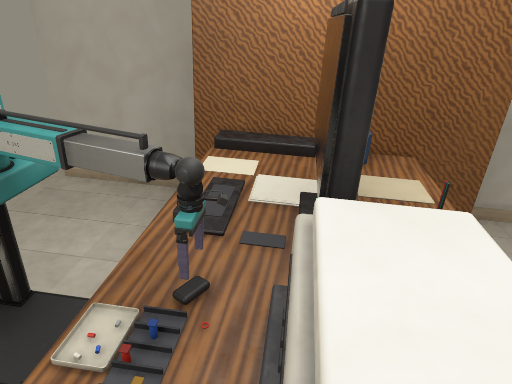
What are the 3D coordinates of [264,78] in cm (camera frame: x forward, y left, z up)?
(209.9, -5.0, 66.9)

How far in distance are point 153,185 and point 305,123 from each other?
1843 mm

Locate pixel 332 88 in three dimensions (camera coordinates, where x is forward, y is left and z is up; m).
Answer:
(0.915, -0.197, 0.266)

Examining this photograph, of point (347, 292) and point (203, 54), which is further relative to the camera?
point (203, 54)

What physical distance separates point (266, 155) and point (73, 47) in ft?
7.242

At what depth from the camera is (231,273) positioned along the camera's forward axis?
1.101 metres

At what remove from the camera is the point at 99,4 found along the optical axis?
115.16 inches

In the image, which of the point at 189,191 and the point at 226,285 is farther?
the point at 226,285

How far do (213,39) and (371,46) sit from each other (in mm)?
1467

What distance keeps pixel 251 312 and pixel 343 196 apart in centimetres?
39.7

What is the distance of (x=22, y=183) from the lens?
1190mm

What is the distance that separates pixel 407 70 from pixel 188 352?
1.847 metres

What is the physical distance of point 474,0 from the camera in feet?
5.905

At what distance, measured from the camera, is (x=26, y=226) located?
2688 mm

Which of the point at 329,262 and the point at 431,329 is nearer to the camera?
the point at 431,329

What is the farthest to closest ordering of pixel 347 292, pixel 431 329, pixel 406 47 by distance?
pixel 406 47
pixel 347 292
pixel 431 329

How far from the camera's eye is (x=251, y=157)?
203.7 cm

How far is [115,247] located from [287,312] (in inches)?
84.49

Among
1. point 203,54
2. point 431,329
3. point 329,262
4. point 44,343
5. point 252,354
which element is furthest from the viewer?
point 203,54

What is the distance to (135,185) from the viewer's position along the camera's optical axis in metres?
3.423

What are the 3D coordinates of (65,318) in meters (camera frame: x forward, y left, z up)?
(1.560, 0.835, -0.554)

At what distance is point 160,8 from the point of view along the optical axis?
2876 mm

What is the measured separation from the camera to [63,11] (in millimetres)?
2987
